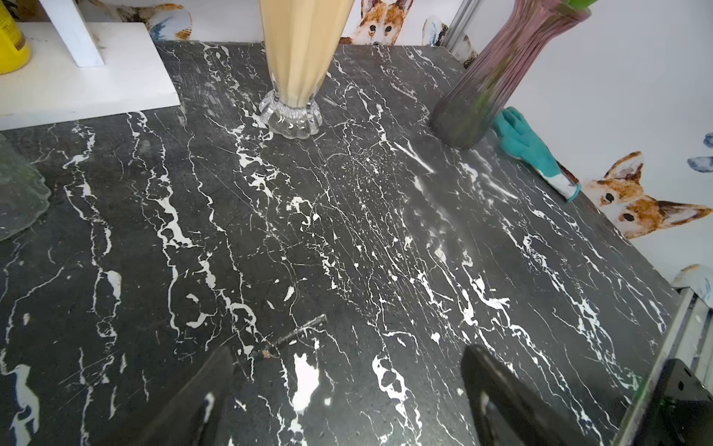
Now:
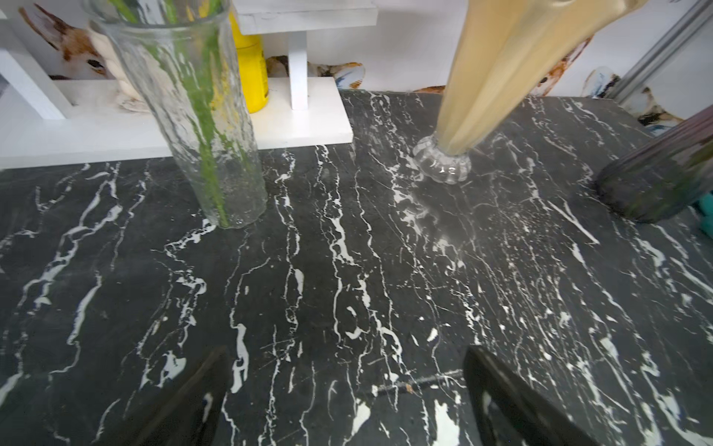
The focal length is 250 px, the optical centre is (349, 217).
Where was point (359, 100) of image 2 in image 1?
[188, 53]
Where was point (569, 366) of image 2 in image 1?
[412, 280]
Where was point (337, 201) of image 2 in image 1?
[164, 177]
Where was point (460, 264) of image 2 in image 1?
[315, 217]
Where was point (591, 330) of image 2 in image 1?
[427, 245]
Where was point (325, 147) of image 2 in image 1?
[142, 114]
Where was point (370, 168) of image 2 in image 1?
[207, 133]
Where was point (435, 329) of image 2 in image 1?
[291, 287]
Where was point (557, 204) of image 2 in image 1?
[401, 144]
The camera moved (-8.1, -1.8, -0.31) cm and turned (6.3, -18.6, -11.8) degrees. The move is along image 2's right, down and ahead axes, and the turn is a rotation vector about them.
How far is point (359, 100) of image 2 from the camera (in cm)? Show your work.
In image 1: (188, 53)
Lens distortion: small, but non-square pixels can throw off triangulation
Depth by eye ~ 46.3 cm
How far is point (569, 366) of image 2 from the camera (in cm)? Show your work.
In image 1: (412, 280)
Lens distortion: small, but non-square pixels can throw off triangulation
Depth by eye ~ 25.8 cm
